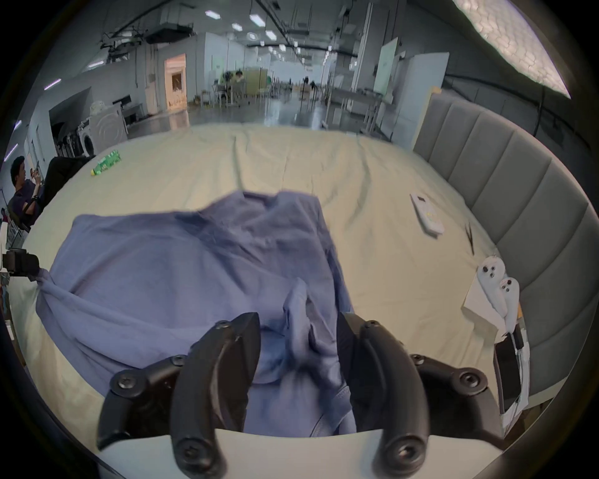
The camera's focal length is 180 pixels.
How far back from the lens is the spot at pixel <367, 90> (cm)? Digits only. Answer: 217.9
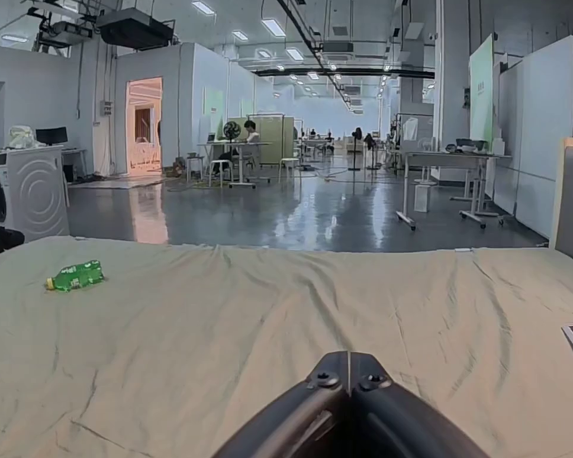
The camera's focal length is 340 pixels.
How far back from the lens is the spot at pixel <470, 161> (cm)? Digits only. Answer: 300.6
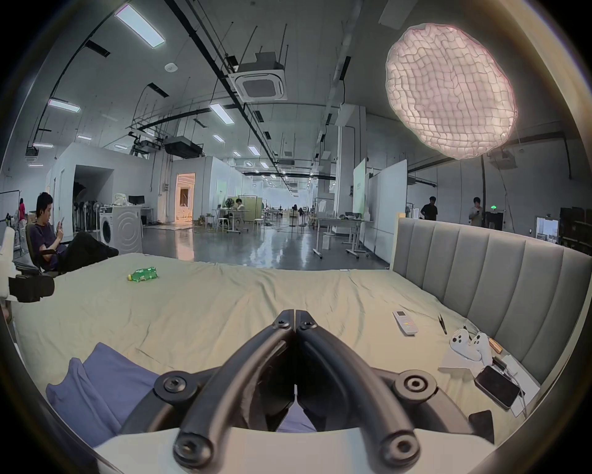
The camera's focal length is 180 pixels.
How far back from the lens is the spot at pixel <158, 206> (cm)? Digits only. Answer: 568.1
